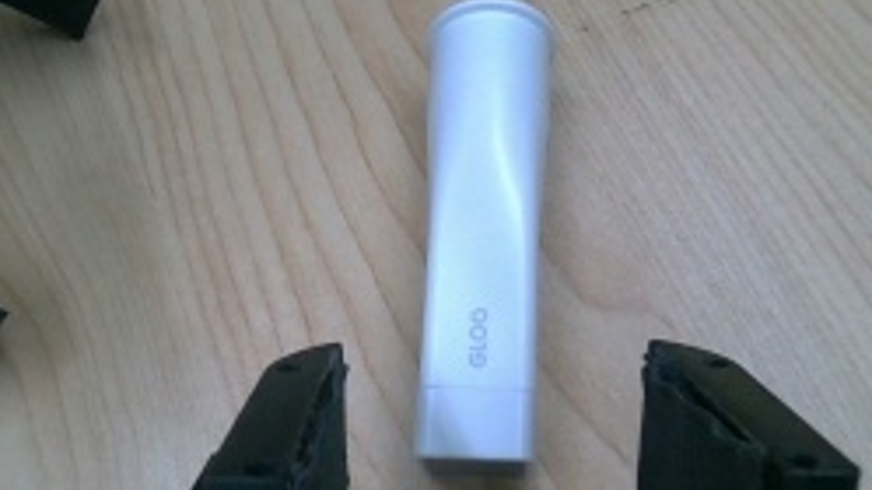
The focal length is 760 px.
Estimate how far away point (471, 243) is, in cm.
13.2
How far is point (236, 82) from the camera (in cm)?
17.7
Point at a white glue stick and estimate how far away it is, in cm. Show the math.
Position in the image: (492, 33)
Endpoints: (433, 228), (538, 233)
Size in pixels = √((538 − 433)² + (233 − 228)²) = 105 px
Actual size ≈ 1.8 cm
Distance = focal length × actual size ÷ size in pixels = 760 × 1.8 ÷ 105 = 13.0 cm
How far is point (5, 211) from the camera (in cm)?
17.0
